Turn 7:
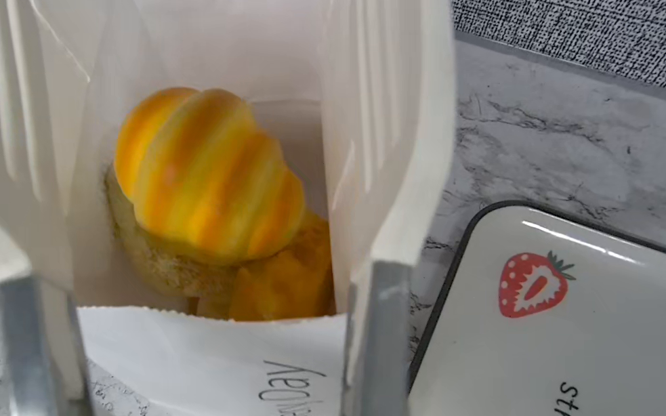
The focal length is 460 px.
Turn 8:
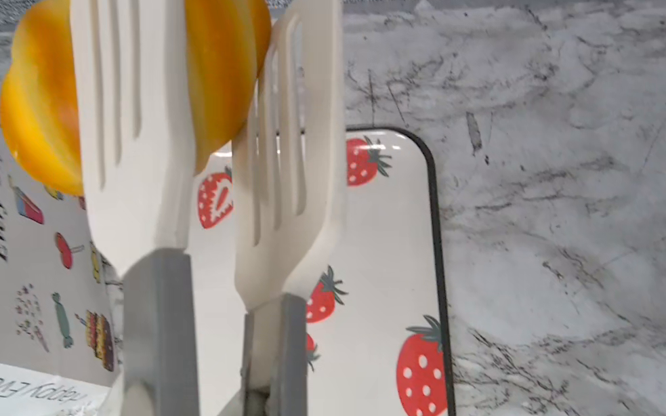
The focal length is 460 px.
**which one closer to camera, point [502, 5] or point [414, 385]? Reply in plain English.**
It's point [414, 385].

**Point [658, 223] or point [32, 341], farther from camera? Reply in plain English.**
That's point [658, 223].

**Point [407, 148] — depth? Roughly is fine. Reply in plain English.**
The camera is 478 mm from point [407, 148].

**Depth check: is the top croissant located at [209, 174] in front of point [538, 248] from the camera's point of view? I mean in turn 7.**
yes

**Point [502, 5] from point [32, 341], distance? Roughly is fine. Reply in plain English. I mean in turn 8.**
Best guess: 553 mm.

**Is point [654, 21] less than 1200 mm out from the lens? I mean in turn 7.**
yes

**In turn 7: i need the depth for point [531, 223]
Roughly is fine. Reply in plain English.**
Looks like 433 mm.

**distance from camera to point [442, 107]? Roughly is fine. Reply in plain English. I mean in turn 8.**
511 mm from the camera.

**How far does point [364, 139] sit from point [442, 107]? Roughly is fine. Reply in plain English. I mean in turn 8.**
87 mm

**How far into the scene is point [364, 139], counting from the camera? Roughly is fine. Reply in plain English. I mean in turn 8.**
It's about 481 mm away.

